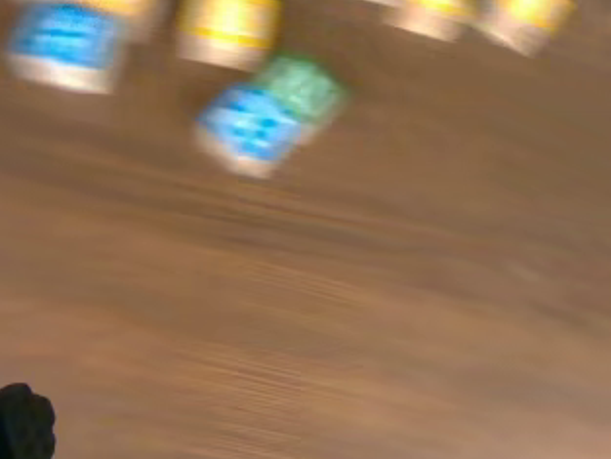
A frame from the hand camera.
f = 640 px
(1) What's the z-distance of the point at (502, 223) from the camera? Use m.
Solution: The camera is 0.358 metres from the point at (502, 223).
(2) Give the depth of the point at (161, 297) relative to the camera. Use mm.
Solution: Approximately 320 millimetres.
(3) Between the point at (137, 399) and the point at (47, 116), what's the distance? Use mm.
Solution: About 147 millimetres apart.
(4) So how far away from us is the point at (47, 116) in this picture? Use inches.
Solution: Around 12.9 inches.
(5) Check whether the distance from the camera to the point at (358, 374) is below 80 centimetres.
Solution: yes
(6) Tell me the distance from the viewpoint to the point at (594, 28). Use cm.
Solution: The depth is 39.9 centimetres.
